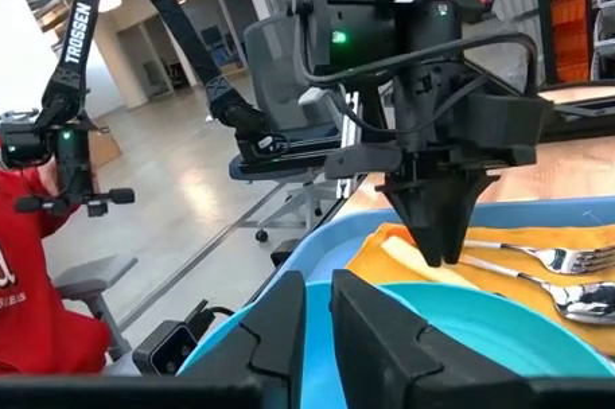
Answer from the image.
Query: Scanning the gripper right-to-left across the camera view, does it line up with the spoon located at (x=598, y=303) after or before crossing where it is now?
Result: before
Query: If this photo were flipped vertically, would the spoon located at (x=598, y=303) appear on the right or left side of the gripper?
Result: right
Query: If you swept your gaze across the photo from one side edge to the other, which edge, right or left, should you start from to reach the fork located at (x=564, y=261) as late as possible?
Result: left
